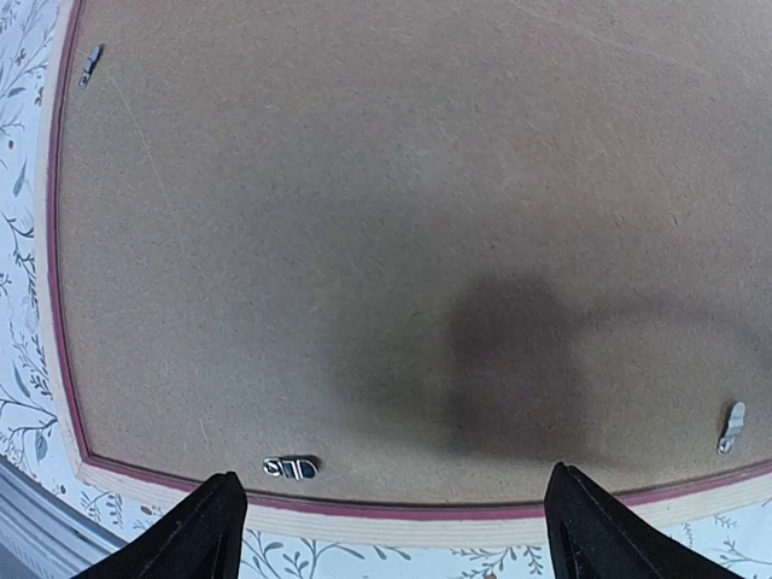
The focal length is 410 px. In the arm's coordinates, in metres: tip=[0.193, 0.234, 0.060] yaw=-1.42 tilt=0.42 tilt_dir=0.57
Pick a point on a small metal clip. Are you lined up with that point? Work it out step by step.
Small metal clip: pixel (98, 48)
Going straight down, the gripper lands at: (413, 434)
Offset right in the image ≈ -0.151 m
Offset up in the image ≈ 0.172 m
Image right, in the arm's axes = (cos(yaw), sin(yaw)) = (cos(-1.42), sin(-1.42)) = (0.150, -0.989)
Image up, in the arm's axes = (-sin(yaw), cos(yaw)) = (0.989, 0.150)
Move = offset right × image right + offset up × image up = -0.151 × (0.150, -0.989) + 0.172 × (0.989, 0.150) = (0.147, 0.175) m
Goal = tip + move = (0.193, 0.234) + (0.147, 0.175) = (0.340, 0.409) m
Length of the move = √(0.147² + 0.175²) = 0.229 m
Lined up (within 0.02 m)? 0.229 ≥ 0.02, so no
